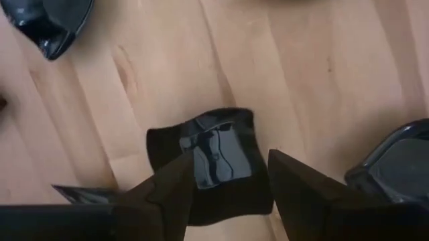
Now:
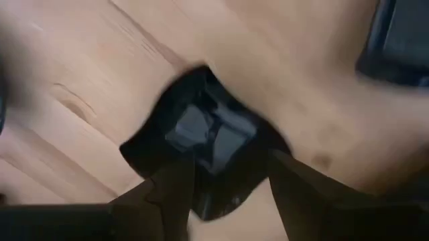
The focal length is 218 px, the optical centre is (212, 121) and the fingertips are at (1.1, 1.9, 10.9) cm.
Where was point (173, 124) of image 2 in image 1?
[191, 134]
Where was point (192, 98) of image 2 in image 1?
[221, 125]
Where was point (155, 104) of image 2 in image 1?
[194, 117]
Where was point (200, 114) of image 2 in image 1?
[217, 139]
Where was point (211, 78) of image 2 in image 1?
[248, 122]
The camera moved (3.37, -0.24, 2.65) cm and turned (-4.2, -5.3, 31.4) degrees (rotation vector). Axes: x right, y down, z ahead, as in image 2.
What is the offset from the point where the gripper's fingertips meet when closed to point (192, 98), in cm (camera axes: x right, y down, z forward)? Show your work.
Match in image 1: (221, 125)
Lens distortion: small
Without the rotation = (221, 125) rotated by (4.2, 5.3, -31.4) degrees = (237, 99)
Shift in x = 237 − 192 = 45 px
Pixels from centre = 237 − 212 = 25 px
Depth = (focal length × move right − pixels from centre × move ahead) / shift = (218 × 3.37 − 25 × 2.65) / 45 = (734.66 − 66.25) / 45 = 668.41 / 45 = 14.9 cm
Right of the camera = (x − centre x) × depth / focal length = (192 − 212) × 14.9 / 218 = -1.4 cm
Down from the camera = (y − centre y) × depth / focal length = (98 − 121) × 14.9 / 218 = -1.6 cm
From the fingertips = (right, down, depth) − fingertips = (-1.4, -1.6, 14.9) − (1.1, 1.9, 10.9) = (-2.5, -3.5, 4.0) cm
Is that point where the fingertips would close? no
